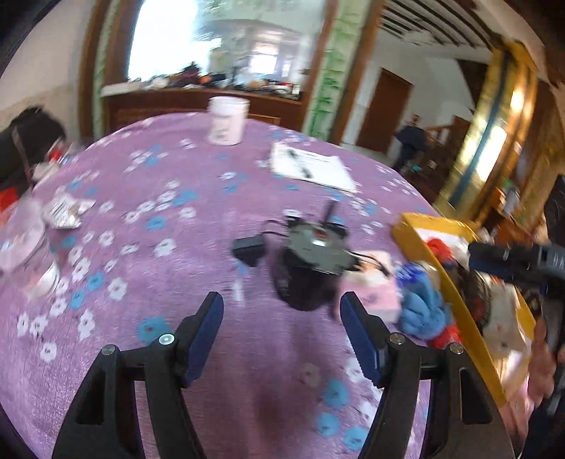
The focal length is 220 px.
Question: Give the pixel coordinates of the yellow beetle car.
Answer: Not in frame

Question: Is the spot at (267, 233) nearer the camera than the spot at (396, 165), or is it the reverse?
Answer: spot at (267, 233)

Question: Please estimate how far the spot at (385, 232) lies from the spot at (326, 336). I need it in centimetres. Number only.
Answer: 21.9

